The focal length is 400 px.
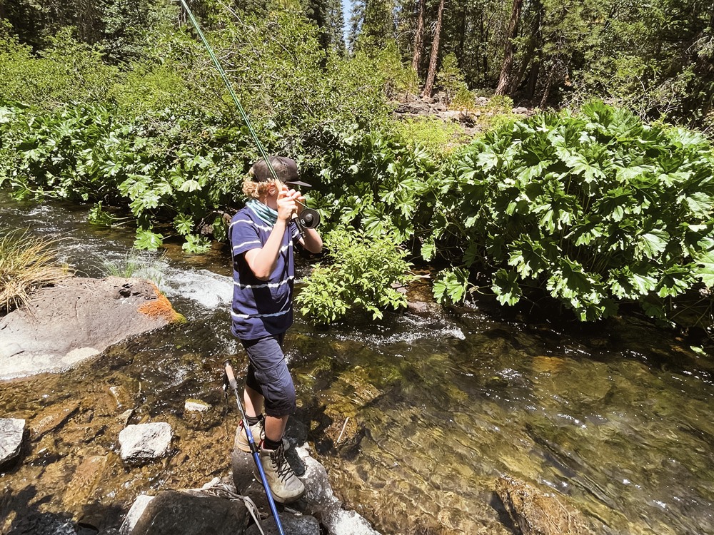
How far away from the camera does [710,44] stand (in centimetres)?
1368

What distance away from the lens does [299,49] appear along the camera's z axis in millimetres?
6305

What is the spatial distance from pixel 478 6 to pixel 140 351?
1578 inches

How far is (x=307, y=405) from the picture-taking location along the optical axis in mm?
3479

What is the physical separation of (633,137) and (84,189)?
9.54m

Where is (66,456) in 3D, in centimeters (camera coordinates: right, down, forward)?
(-196, 127, 271)

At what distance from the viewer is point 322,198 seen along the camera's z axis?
6539 mm

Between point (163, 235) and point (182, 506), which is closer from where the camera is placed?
point (182, 506)

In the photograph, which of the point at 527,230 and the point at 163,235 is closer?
the point at 527,230

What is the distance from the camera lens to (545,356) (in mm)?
4539

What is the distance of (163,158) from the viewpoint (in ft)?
22.9

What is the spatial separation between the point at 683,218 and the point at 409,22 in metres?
36.1

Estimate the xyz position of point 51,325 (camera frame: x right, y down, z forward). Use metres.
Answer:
(-2.99, 0.57, 3.93)

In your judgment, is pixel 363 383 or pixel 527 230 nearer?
pixel 363 383

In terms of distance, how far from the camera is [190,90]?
22.0ft

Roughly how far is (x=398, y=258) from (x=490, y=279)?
1.68 meters

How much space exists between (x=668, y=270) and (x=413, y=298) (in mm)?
2891

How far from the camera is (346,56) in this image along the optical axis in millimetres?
10211

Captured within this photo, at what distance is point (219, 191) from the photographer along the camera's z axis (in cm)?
650

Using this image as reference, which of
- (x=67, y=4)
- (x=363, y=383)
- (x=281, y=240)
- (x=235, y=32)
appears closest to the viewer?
(x=281, y=240)

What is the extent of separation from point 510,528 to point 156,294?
13.7 ft

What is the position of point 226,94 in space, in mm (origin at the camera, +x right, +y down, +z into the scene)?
(-2175, -2890, 6711)

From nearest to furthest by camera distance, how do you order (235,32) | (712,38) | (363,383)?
(363,383)
(235,32)
(712,38)
